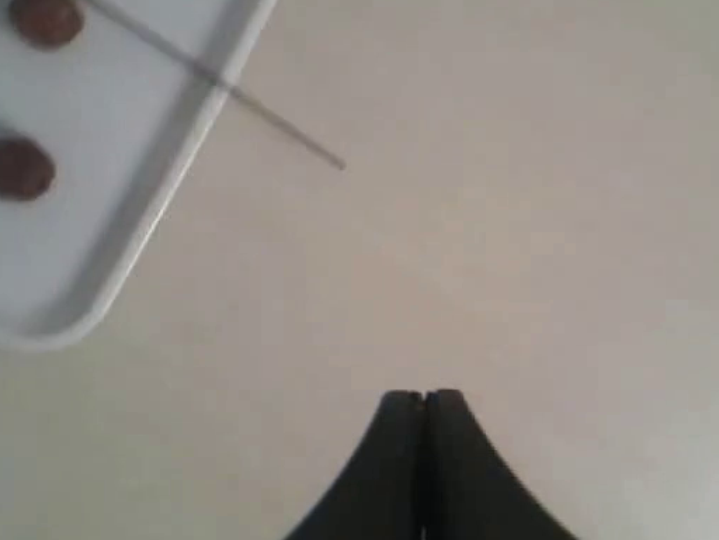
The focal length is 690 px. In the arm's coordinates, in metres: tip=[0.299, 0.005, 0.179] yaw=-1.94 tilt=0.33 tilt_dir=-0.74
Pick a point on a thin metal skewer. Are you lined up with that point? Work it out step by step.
Thin metal skewer: pixel (111, 10)
Going straight down, the gripper lands at: (359, 304)
Offset right in the image ≈ -0.106 m
Offset up in the image ≈ 0.125 m
Image right, in the arm's axes = (cos(yaw), sin(yaw)) = (cos(-1.94), sin(-1.94)) = (-0.361, -0.933)
Image up, in the arm's axes = (-sin(yaw), cos(yaw)) = (0.933, -0.361)
Move = offset right × image right + offset up × image up = -0.106 × (-0.361, -0.933) + 0.125 × (0.933, -0.361) = (0.155, 0.054) m
New position = tip + move = (0.299, 0.005) + (0.155, 0.054) = (0.454, 0.059) m
Distance to move = √(0.155² + 0.054²) = 0.164 m
Lined up (within 0.02 m)? 0.164 ≥ 0.02, so no
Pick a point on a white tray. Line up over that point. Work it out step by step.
White tray: pixel (120, 116)
Going straight down, the gripper lands at: (359, 304)
Offset right in the image ≈ -0.102 m
Offset up in the image ≈ 0.081 m
Image right, in the arm's axes = (cos(yaw), sin(yaw)) = (cos(-1.94), sin(-1.94)) = (-0.361, -0.933)
Image up, in the arm's axes = (-sin(yaw), cos(yaw)) = (0.933, -0.361)
Move = offset right × image right + offset up × image up = -0.102 × (-0.361, -0.933) + 0.081 × (0.933, -0.361) = (0.112, 0.066) m
New position = tip + move = (0.299, 0.005) + (0.112, 0.066) = (0.411, 0.071) m
Distance to move = √(0.112² + 0.066²) = 0.130 m
Lined up before moving (within 0.02 m)? 0.130 ≥ 0.02, so no
